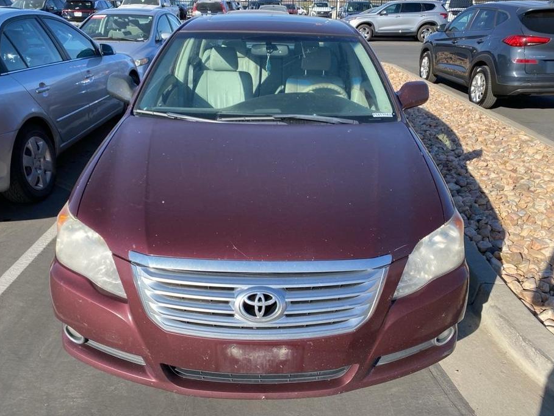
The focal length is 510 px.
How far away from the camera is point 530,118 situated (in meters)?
8.33

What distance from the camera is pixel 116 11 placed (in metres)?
10.5

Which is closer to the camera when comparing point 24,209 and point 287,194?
point 287,194

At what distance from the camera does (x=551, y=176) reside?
5.53 metres

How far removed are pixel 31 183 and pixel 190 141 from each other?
8.24 feet

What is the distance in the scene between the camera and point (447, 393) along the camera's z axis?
2687 millimetres

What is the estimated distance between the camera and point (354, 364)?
219 centimetres

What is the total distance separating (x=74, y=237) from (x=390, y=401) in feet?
5.78

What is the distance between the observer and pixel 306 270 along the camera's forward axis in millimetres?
2049

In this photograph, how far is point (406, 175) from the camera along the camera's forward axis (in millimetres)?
2675

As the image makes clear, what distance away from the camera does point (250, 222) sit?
2.23 meters

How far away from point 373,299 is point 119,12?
999 cm

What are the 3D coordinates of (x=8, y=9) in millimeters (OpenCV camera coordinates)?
(-2708, -1998, 5112)

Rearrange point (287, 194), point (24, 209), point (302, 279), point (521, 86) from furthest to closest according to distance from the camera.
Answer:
1. point (521, 86)
2. point (24, 209)
3. point (287, 194)
4. point (302, 279)

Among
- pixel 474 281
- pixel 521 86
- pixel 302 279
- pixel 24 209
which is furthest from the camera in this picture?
pixel 521 86

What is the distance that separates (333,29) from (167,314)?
280cm

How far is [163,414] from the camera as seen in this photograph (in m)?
2.50

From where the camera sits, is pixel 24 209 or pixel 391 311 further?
pixel 24 209

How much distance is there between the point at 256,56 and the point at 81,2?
1975cm

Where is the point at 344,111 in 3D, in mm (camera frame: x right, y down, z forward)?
(456, -652, 3432)

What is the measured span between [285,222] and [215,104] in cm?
158

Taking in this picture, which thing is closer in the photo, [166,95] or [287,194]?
[287,194]

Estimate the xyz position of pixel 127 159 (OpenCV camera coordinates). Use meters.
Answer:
(-0.82, -0.26, 2.76)
